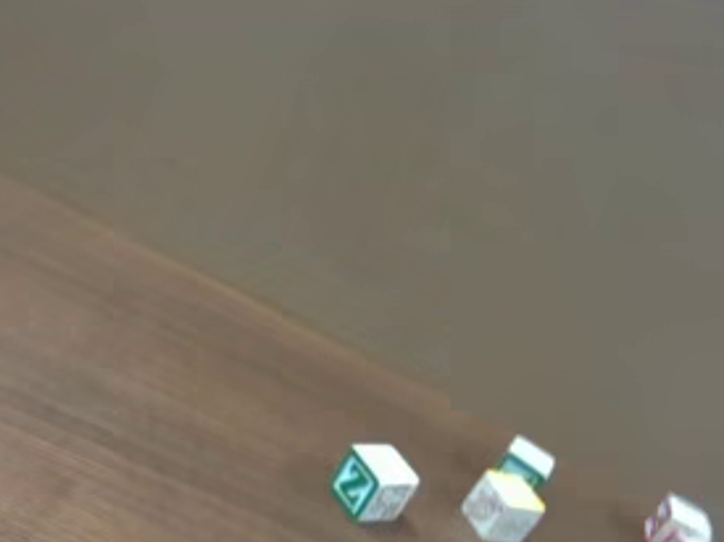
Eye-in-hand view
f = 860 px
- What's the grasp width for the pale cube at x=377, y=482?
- Around 1.7 in, I'd say.
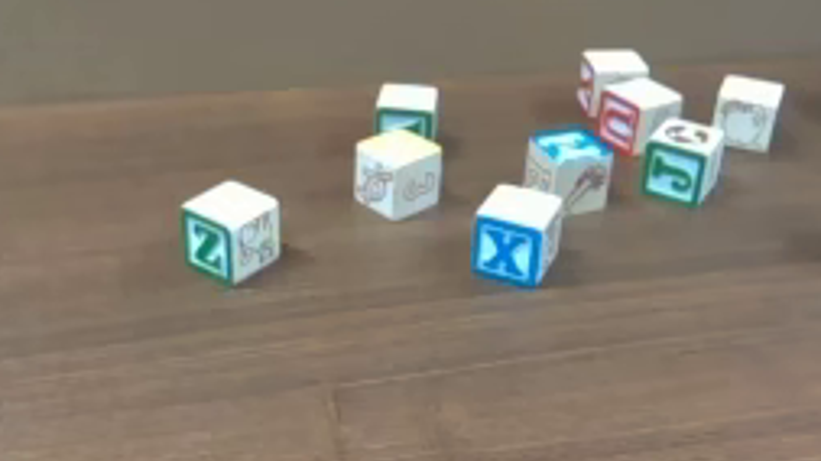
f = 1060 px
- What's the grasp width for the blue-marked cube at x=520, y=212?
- Around 1.4 in, I'd say.
